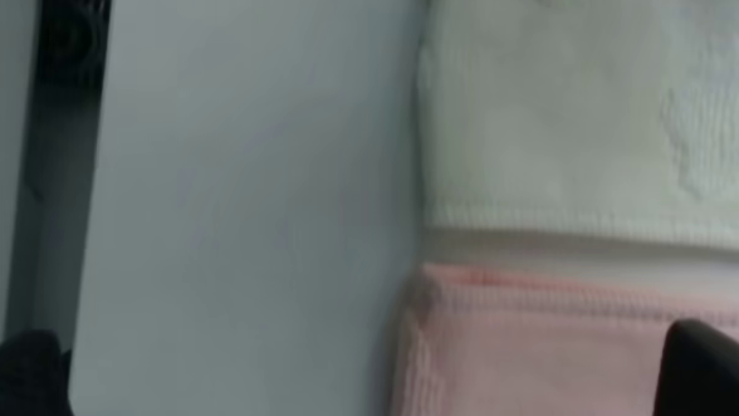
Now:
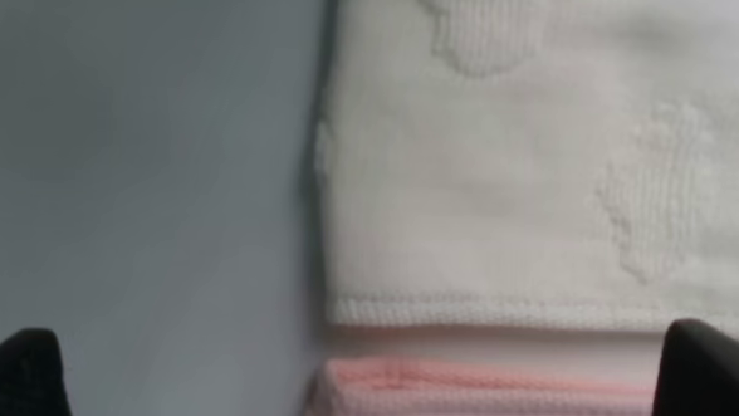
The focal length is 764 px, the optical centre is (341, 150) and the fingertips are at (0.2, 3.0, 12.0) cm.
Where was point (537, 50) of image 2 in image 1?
out of view
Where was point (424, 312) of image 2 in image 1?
[510, 218]
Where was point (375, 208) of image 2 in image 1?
[468, 124]
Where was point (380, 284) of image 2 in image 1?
[472, 193]
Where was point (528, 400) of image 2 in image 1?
[600, 303]
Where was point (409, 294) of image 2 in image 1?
[497, 202]
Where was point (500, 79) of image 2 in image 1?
[576, 10]
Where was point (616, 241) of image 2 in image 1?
[676, 161]
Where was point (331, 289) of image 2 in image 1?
[429, 196]
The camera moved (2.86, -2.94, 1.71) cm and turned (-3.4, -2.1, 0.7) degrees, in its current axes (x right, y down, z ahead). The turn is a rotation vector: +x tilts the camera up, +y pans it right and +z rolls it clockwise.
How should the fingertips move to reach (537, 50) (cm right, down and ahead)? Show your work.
Match in image 1: out of view, so can't triangulate
Estimated depth ≈ 16.1 cm
Right of the camera = (x − centre x) × depth / focal length = (537 − 341) × 16.1 / 764 = 4.1 cm
Down from the camera = (y − centre y) × depth / focal length = (50 − 150) × 16.1 / 764 = -2.1 cm
From the fingertips = (right, down, depth) − fingertips = (4.1, -2.1, 16.1) − (0.2, 3.0, 12.0) = (3.9, -5.1, 4.1) cm
Between the fingers? no
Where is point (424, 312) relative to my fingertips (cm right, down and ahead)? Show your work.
Match in image 1: (510, 218)
Lens distortion: small
Corrected for the turn = (510, 218) rotated by (3.4, 2.1, -0.7) degrees = (540, 171)
Disparity in y = 171 − 312 = -141 px
Pixels from centre = 171 − 150 = 21 px
Depth = (focal length × move down − pixels from centre × move ahead) / disparity = (764 × (-2.94) − 21 × 1.71) / (-141) = (-2246.16 − 35.91) / (-141) = -2282.07 / (-141) = 16.2 cm
Right of the camera = (x − centre x) × depth / focal length = (424 − 341) × 16.2 / 764 = 1.8 cm
Down from the camera = (y − centre y) × depth / focal length = (312 − 150) × 16.2 / 764 = 3.4 cm
From the fingertips = (right, down, depth) − fingertips = (1.8, 3.4, 16.2) − (0.2, 3.0, 12.0) = (1.6, 0.4, 4.2) cm
Between the fingers? no
